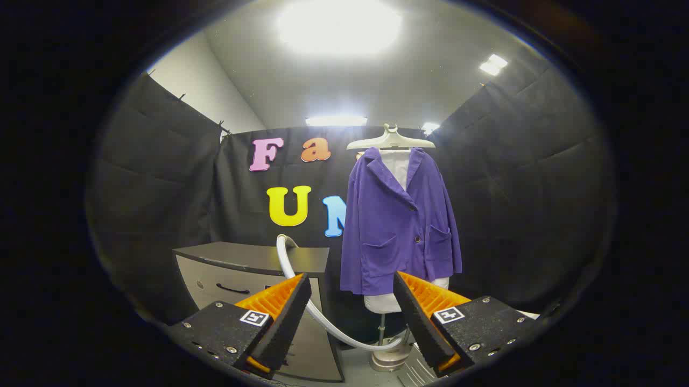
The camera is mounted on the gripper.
Please estimate how far the surface at [486, 135] lies from the counter seen at [258, 257]. Spell it out.
=> one hundred thirty-two centimetres
Give the depth of the surface at [245, 159] relative to the camera. Spell it out.
=> one hundred sixteen centimetres
Checking: how far is the counter seen at [258, 257] from my camera right now? Spell it out.
=> forty-five centimetres
